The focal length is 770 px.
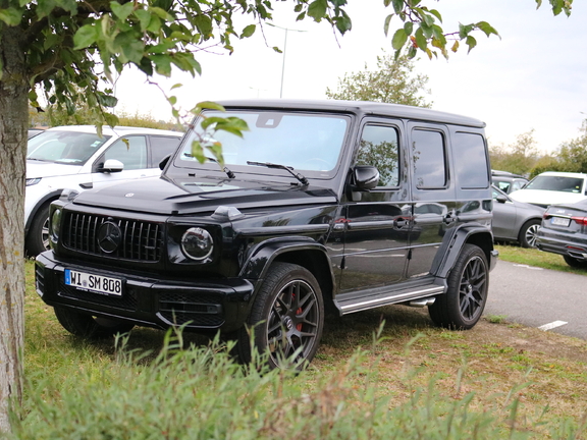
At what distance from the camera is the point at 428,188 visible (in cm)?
678

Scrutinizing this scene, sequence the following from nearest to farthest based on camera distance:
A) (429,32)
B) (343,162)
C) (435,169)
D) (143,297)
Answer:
(429,32), (143,297), (343,162), (435,169)

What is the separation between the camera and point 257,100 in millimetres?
6438

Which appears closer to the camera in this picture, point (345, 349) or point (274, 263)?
point (274, 263)

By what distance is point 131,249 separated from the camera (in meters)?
4.91

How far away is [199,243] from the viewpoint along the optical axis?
4.70 metres

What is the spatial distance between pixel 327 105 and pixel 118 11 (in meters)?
3.83

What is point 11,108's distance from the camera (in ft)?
11.5

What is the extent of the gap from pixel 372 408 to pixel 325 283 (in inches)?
125

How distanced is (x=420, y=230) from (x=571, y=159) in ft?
129

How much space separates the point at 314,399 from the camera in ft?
7.58

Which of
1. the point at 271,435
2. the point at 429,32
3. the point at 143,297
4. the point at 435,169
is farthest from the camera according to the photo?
the point at 435,169

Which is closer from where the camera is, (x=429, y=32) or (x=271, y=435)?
(x=271, y=435)

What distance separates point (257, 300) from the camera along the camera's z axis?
481 centimetres

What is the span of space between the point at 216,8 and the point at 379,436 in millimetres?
2702

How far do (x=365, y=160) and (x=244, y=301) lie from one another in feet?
6.17

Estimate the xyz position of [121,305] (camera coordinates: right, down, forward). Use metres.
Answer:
(-1.09, 0.54, 4.85)

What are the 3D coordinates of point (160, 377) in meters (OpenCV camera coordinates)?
(-0.45, 0.53, 2.57)

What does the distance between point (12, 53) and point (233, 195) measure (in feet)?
6.47

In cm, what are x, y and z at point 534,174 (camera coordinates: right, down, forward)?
(1411, -265, 4508)

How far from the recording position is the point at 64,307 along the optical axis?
516cm

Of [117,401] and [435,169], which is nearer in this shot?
[117,401]

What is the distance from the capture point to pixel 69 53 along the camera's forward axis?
348 cm
